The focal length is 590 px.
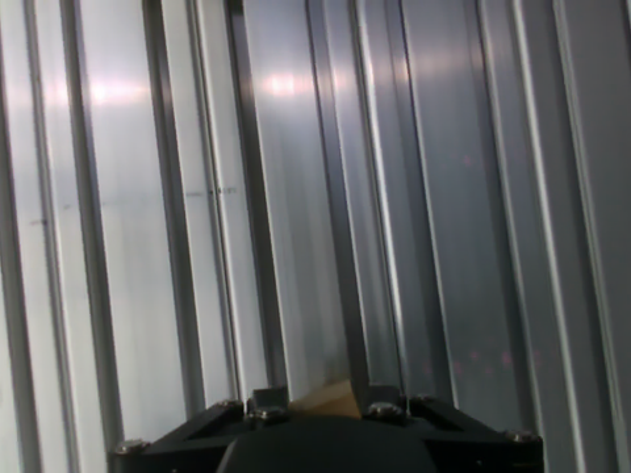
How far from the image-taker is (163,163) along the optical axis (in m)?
0.294

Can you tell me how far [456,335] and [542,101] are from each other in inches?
4.90

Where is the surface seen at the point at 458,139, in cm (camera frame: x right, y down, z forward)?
(7.1, -4.8, 29.4)

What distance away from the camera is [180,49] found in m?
0.297

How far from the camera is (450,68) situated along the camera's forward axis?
296mm

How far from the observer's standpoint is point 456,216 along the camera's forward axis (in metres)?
0.292

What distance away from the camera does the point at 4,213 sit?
11.57 inches

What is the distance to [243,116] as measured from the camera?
0.296 m

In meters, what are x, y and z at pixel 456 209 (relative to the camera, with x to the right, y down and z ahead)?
(0.070, -0.013, 0.292)

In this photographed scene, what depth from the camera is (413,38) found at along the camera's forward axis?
0.973 ft

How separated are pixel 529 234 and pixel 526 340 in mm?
52

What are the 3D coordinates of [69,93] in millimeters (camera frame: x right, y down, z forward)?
(-120, -70, 296)

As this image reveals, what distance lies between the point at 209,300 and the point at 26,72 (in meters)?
0.143

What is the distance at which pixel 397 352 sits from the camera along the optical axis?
289 millimetres

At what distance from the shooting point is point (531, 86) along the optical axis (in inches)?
11.60

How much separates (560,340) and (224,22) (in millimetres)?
229

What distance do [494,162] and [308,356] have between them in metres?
0.133

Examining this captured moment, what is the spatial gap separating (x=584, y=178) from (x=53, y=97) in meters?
0.264
